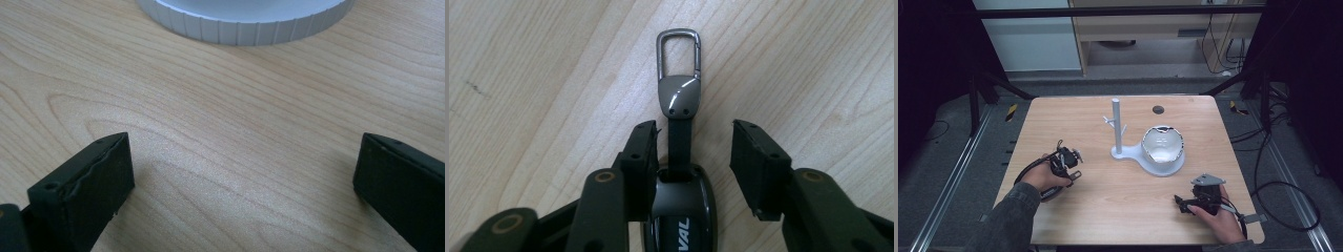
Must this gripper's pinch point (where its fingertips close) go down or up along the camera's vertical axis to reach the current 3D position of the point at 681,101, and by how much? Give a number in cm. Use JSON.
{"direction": "up", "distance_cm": 2.0}

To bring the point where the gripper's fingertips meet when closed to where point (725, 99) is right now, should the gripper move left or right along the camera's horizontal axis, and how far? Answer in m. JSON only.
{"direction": "right", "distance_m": 0.018}

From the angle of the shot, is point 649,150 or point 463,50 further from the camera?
point 463,50

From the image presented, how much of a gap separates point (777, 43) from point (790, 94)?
0.025 metres

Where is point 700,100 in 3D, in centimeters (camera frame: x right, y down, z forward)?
(1.4, -1.3, 11.4)

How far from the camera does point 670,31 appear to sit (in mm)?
110

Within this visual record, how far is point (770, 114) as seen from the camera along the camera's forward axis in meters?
0.117

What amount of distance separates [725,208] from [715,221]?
0.116 feet

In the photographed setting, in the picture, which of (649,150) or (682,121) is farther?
(682,121)

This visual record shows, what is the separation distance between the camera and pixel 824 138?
117 millimetres

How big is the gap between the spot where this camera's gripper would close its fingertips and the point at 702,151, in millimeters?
15

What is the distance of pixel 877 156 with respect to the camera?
11.6 cm

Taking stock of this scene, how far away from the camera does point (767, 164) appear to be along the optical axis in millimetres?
70

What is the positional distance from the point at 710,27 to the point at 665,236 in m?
0.099

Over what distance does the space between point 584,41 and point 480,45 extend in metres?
0.059

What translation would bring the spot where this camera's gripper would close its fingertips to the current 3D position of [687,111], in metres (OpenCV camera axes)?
(-0.002, -0.015, 0.001)

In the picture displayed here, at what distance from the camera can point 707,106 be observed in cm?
11.9

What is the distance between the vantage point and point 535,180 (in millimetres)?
138

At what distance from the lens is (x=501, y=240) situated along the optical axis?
50mm

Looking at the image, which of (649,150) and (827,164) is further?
(827,164)

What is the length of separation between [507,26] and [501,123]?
5.4cm

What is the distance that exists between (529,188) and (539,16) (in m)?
0.100

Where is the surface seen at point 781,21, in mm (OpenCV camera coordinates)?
(52, -49, 106)

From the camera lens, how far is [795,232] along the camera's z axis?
65 millimetres

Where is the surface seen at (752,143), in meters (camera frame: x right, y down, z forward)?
(0.028, 0.006, 0.079)
